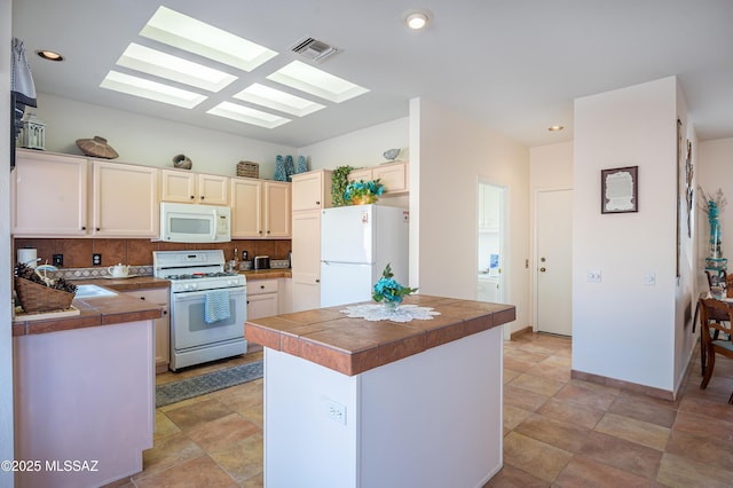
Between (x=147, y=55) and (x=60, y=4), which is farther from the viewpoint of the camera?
(x=147, y=55)

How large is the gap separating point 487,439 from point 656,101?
3.11 meters

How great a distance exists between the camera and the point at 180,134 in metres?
4.64

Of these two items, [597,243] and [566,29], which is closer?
[566,29]

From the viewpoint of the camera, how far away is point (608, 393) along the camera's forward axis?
3391mm

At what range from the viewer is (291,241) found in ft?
18.2

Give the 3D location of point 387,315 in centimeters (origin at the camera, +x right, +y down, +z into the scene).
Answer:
(11, 36, 195)

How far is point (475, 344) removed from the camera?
2.02m

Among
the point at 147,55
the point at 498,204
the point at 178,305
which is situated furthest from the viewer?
the point at 498,204

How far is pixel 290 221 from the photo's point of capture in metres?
5.31

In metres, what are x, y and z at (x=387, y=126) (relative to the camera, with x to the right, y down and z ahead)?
(0.25, -1.38, 4.57)

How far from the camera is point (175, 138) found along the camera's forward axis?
181 inches

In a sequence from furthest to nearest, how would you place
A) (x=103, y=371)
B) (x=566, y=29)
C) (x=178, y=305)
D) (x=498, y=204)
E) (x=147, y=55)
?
(x=498, y=204) > (x=178, y=305) > (x=147, y=55) > (x=566, y=29) > (x=103, y=371)

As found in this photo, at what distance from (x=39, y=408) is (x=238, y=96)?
301cm

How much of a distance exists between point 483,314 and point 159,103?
3.81 m

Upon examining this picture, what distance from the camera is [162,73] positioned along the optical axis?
3.33 metres

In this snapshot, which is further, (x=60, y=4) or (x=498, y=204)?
(x=498, y=204)

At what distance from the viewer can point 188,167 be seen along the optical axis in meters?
4.46

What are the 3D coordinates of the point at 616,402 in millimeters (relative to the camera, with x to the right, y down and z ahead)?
(2064, 1308, 3205)

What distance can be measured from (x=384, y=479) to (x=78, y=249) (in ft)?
12.8

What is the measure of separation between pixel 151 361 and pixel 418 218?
2451 millimetres

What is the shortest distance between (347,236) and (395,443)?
8.24ft

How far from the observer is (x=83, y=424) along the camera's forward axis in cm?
202
